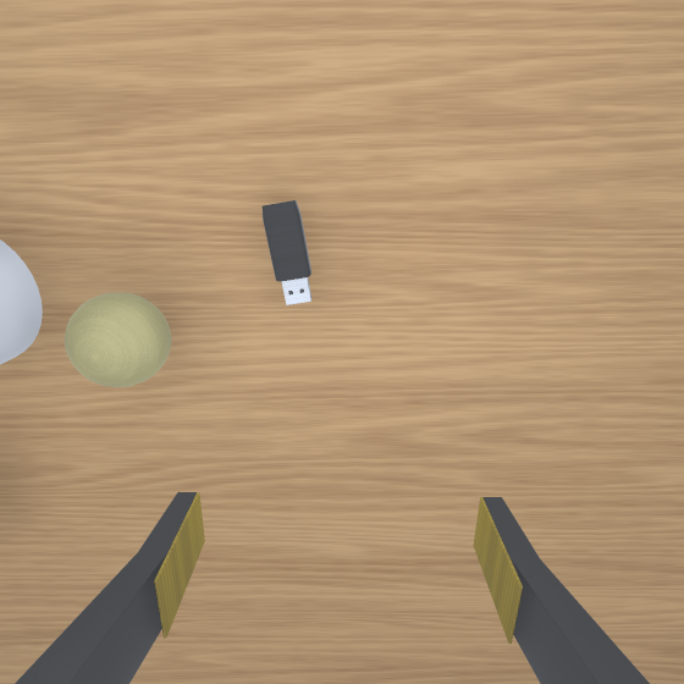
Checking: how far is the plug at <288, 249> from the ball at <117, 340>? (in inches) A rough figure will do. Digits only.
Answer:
3
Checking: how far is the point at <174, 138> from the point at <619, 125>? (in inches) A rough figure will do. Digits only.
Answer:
7
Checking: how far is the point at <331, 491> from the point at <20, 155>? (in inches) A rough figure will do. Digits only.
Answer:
9
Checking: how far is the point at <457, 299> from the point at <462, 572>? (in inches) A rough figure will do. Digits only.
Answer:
7
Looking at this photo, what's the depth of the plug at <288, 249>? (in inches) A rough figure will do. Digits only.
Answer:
8
